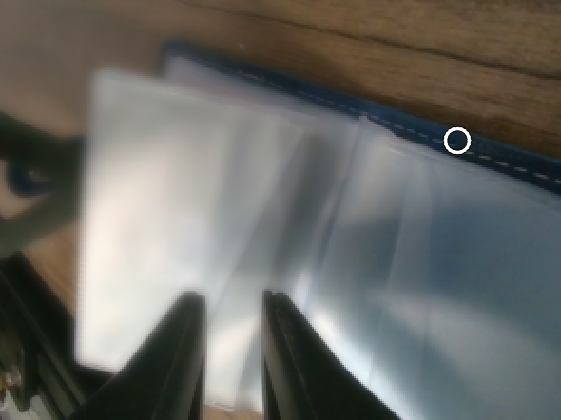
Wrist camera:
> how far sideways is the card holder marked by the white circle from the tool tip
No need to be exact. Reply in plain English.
Measured left/right from the fingertips, the card holder marked by the white circle sits 2in right.
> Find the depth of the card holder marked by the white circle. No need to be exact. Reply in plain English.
The z-distance from the camera to the card holder marked by the white circle is 3in.
